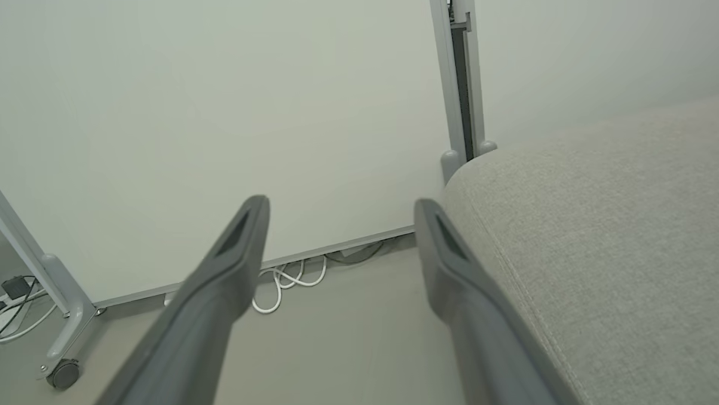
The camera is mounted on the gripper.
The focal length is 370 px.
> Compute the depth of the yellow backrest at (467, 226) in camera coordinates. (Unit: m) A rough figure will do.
Not in the image
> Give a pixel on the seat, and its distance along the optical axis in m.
(657, 222), 0.29 meters
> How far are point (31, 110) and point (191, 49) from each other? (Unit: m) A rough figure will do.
0.35
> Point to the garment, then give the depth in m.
Not visible
